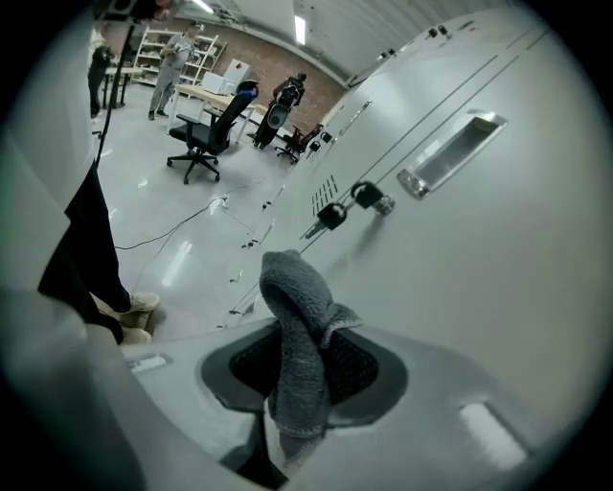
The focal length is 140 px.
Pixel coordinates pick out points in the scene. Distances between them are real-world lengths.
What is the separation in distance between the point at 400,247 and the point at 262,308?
10.71 inches

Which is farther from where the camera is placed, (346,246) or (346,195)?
(346,195)

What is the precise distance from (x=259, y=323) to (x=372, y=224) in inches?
4.85

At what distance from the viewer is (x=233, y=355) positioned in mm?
51

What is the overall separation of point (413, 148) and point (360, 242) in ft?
0.368

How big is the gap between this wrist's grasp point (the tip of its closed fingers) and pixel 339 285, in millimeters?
47

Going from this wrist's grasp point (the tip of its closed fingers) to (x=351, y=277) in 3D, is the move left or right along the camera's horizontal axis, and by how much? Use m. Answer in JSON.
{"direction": "right", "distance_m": 0.047}

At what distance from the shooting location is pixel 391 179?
124 millimetres

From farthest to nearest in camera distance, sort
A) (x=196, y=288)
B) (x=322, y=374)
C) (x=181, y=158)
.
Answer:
(x=181, y=158), (x=196, y=288), (x=322, y=374)

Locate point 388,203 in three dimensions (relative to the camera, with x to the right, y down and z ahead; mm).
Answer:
(72, -36, 115)

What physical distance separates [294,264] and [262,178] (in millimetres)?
2451

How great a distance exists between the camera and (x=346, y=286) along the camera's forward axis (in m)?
0.123

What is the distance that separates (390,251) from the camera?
10.0 cm

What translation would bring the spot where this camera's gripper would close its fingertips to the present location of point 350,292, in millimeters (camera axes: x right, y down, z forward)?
(44, -13, 10)

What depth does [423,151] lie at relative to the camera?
0.097 m

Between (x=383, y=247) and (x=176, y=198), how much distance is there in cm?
171.7

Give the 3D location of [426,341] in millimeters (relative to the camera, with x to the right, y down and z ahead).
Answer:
(64, 51, 54)

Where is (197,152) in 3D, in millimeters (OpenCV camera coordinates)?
(-1254, -1062, 1271)

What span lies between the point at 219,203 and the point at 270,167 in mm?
1610

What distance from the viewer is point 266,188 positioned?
2.084 meters

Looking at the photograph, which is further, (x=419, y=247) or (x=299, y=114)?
(x=299, y=114)

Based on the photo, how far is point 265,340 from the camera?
72mm

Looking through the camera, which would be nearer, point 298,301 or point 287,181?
point 298,301

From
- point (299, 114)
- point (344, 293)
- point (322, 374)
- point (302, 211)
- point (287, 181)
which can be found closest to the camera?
point (322, 374)

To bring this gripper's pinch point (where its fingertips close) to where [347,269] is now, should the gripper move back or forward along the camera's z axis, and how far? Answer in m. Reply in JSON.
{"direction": "forward", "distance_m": 0.024}

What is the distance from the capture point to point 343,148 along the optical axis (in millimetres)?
256

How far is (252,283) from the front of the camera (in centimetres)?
43.5
